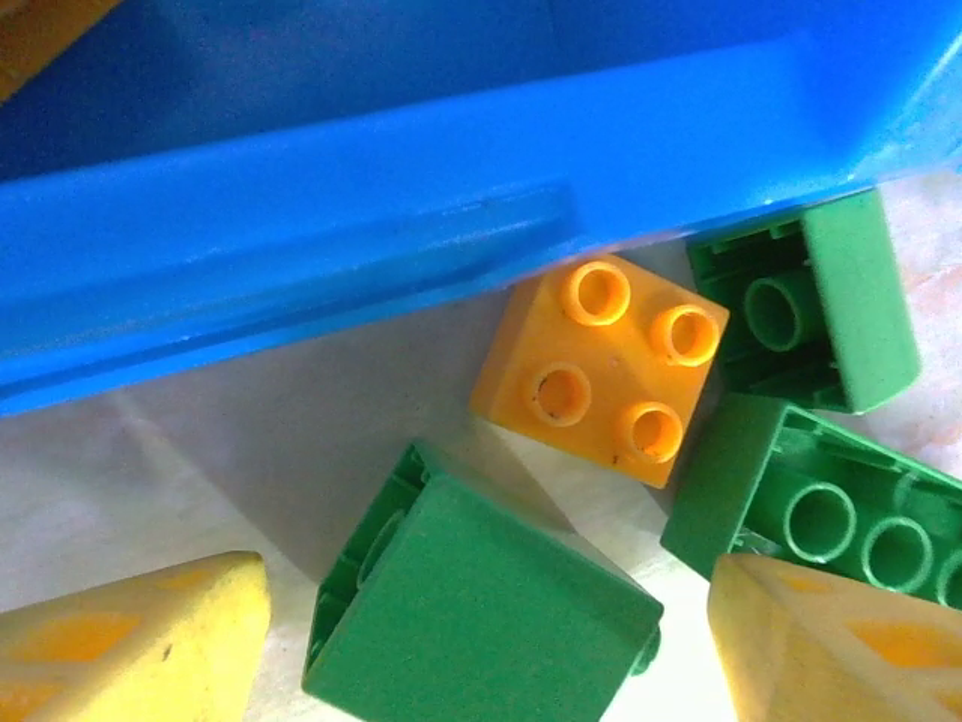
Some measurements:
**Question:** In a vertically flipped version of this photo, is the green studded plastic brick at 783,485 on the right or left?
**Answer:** right

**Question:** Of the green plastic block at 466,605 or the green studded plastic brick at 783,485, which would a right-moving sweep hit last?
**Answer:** the green studded plastic brick

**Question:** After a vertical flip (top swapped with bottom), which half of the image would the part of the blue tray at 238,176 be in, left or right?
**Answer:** left

